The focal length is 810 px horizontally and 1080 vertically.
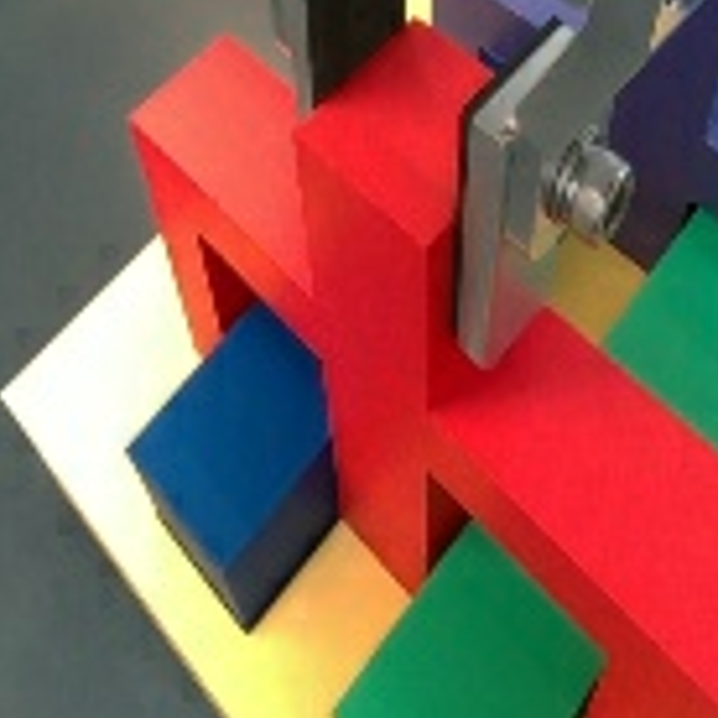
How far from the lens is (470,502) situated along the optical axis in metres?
0.160

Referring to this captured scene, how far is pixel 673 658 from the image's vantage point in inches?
5.19

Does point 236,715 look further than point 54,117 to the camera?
No

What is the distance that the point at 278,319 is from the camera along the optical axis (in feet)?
0.680

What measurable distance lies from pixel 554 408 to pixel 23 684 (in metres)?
0.192

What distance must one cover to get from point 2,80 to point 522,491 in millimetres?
330

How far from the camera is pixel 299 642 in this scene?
199 millimetres

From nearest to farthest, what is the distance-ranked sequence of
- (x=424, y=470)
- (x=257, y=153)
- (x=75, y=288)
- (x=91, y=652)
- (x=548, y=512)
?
(x=548, y=512), (x=424, y=470), (x=257, y=153), (x=91, y=652), (x=75, y=288)

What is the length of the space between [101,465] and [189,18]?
0.718 ft

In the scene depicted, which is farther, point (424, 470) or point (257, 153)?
point (257, 153)

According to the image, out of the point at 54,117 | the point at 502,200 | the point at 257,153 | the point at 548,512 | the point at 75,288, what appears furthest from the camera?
the point at 54,117

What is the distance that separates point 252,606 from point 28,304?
178 millimetres

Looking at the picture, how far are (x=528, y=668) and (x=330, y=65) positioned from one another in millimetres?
97

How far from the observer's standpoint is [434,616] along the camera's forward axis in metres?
0.171

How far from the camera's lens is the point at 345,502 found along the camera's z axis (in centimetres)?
20.5

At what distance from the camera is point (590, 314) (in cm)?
23.4

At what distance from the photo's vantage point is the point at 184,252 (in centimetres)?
21.7

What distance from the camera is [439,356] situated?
147mm

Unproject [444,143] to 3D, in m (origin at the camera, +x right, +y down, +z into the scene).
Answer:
(0.015, -0.028, 0.140)

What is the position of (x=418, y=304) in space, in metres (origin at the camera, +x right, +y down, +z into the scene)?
(0.010, -0.007, 0.138)

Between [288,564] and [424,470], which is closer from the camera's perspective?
[424,470]

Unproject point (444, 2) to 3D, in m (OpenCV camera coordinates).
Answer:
(0.027, -0.082, 0.254)

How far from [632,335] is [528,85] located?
9.2cm
